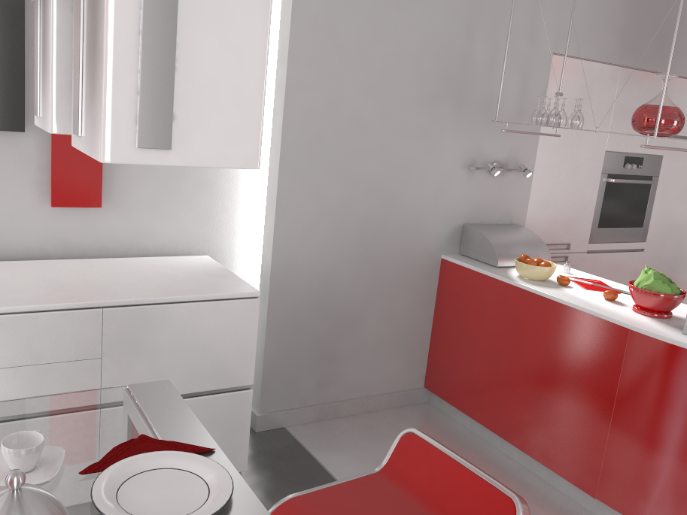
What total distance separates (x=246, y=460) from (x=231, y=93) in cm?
259

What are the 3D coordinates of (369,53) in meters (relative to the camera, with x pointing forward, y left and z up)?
(3.16, -0.12, 0.97)

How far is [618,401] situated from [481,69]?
1810mm

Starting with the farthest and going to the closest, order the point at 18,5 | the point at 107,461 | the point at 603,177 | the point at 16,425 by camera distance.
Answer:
the point at 603,177
the point at 18,5
the point at 16,425
the point at 107,461

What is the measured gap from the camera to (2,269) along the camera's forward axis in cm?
257

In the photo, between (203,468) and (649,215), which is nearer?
(203,468)

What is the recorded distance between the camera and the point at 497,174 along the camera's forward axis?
142 inches

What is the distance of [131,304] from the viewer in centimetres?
239

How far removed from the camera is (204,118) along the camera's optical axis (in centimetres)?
40

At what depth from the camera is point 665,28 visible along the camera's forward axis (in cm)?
421

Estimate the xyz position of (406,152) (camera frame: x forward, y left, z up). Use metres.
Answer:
(3.41, -0.32, 0.54)

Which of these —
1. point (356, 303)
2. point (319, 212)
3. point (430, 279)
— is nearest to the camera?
point (319, 212)

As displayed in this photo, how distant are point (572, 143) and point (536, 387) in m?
1.63

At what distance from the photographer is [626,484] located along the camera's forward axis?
9.06 ft

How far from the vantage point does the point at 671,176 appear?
461cm

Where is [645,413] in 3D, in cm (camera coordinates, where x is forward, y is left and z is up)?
(268, -120, -62)

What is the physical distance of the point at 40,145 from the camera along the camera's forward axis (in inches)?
107

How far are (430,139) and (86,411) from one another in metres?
2.56

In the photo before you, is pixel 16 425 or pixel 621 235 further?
pixel 621 235

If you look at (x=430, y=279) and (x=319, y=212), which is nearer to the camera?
(x=319, y=212)

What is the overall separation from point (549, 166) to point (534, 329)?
49.1 inches

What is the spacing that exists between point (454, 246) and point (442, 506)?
2.33 m

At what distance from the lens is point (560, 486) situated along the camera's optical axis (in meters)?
3.09
